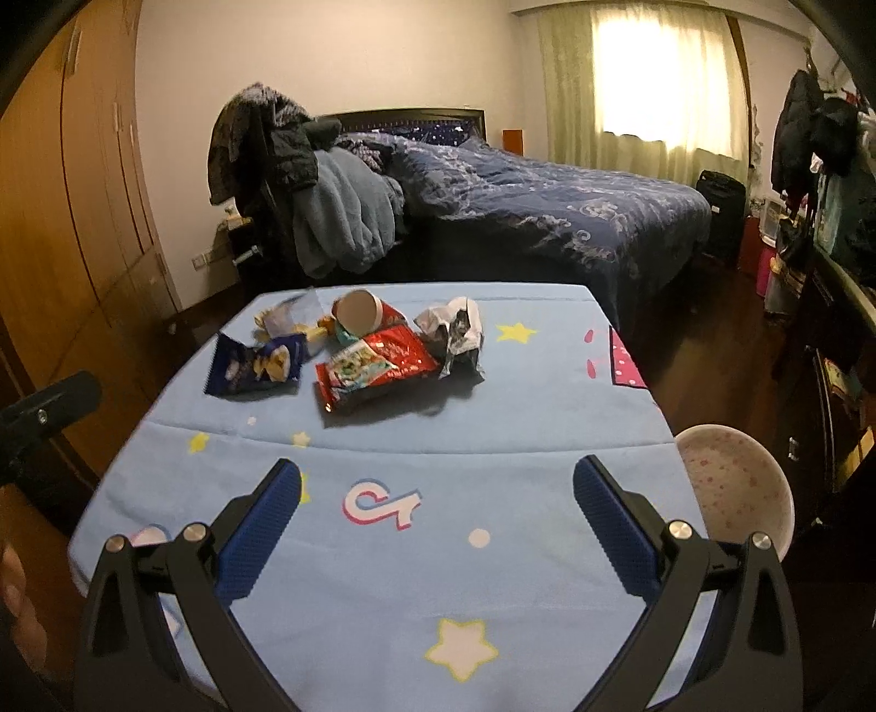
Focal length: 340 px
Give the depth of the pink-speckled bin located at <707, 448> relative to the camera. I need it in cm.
roughly 33.7 cm
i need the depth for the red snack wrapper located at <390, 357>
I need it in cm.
roughly 30.5 cm
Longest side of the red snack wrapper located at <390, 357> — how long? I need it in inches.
roughly 4.2 in
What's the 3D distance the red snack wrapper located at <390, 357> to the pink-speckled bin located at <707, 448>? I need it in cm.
roughly 42.3 cm
